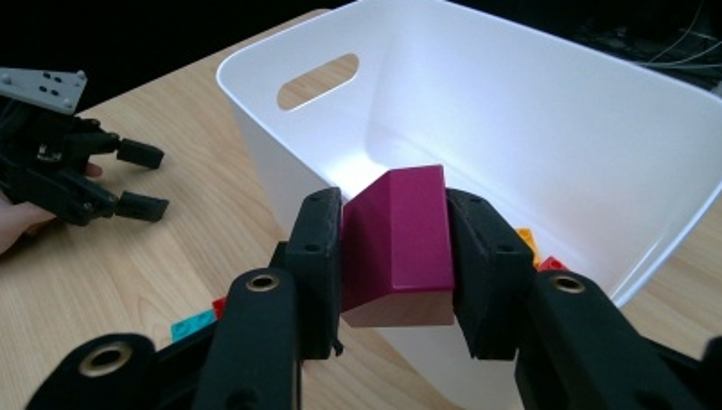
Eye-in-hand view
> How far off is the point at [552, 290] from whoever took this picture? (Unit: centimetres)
The point at [552, 290] sits about 7 centimetres away.
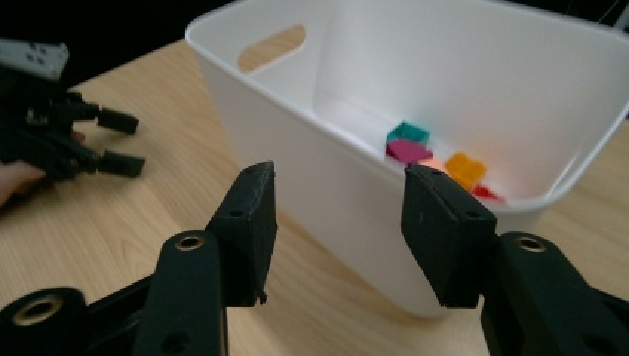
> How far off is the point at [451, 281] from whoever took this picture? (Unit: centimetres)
The point at [451, 281] sits about 8 centimetres away.
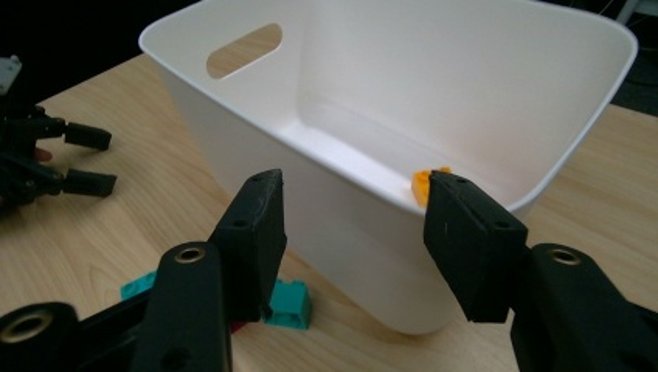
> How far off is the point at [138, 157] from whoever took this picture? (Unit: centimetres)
The point at [138, 157] sits about 37 centimetres away.
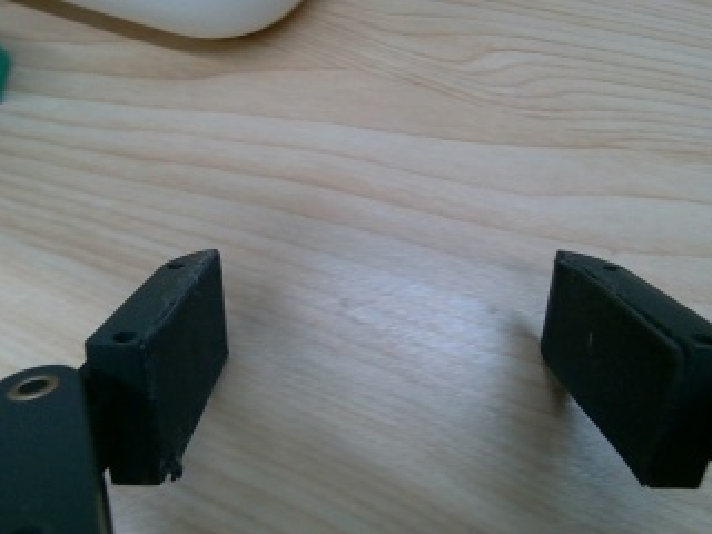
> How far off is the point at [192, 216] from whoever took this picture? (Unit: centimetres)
The point at [192, 216] sits about 12 centimetres away.
